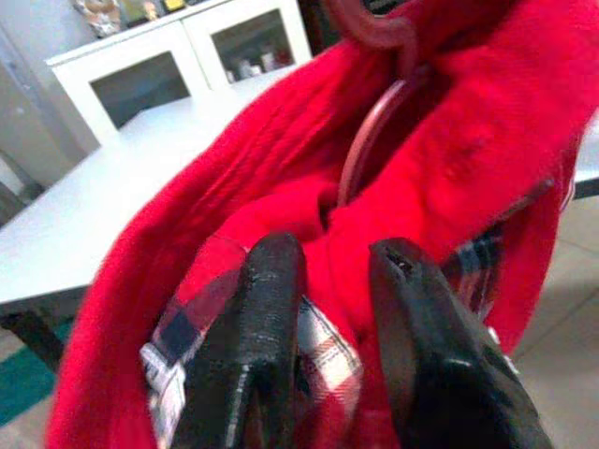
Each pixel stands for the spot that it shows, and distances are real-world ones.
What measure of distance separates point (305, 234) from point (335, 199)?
1.6 cm

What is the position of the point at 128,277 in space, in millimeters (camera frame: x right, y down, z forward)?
(-47, 14, 101)

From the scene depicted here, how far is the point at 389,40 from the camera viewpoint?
0.096 metres

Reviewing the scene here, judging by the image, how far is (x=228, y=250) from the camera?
106 millimetres

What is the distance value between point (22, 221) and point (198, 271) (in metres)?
0.577

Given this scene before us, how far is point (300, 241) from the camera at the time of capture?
0.112m

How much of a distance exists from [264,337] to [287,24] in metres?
1.196

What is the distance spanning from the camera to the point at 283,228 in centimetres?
10.9

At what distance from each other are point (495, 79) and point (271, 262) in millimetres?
72

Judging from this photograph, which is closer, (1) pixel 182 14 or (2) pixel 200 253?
(2) pixel 200 253

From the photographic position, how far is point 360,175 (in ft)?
0.377

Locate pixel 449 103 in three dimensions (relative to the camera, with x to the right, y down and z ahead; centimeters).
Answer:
(4.0, -3.4, 10.5)

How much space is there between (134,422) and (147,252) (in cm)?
4.8

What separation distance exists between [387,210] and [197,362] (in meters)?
0.069

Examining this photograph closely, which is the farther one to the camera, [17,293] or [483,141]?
[17,293]

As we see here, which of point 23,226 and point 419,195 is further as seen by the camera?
point 23,226

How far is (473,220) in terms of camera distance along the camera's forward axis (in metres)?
0.096

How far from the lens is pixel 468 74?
3.97 inches

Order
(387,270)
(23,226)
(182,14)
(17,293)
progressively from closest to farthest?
(387,270)
(17,293)
(23,226)
(182,14)

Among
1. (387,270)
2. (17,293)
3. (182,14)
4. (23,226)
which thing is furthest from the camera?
(182,14)

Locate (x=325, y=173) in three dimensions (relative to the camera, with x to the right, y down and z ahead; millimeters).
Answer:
(6, -16, 117)

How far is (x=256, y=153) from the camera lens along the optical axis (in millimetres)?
105

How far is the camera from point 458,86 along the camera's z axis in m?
0.104
